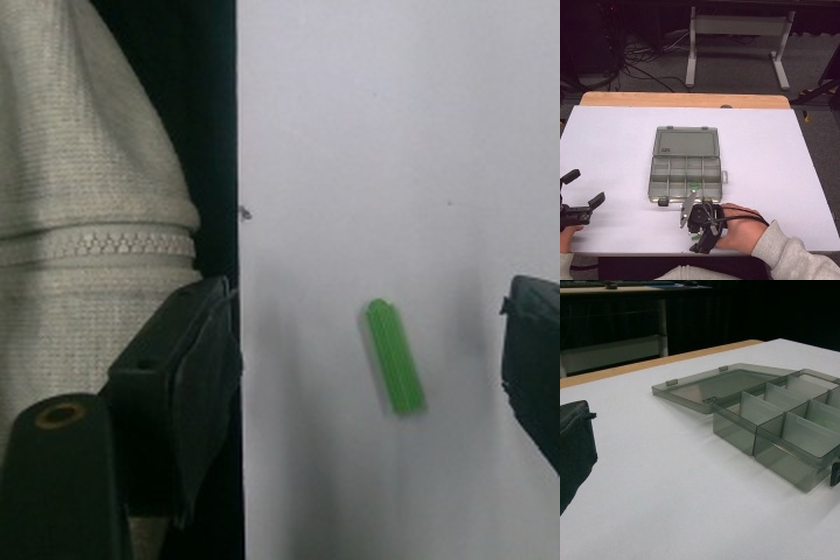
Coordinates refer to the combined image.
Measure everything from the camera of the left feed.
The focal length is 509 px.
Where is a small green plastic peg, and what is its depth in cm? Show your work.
Location: (395, 355)
Edge pixels: (378, 299), (410, 411)
Size in the image = √((410 − 378)² + (411 − 299)²) = 116 px
Real size ≈ 2.6 cm
Distance from the camera = focal length × real size / size in the image = 509 × 2.6 / 116 = 11.4 cm
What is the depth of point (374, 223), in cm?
12.0
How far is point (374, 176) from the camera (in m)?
0.120
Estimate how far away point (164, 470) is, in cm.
6.8
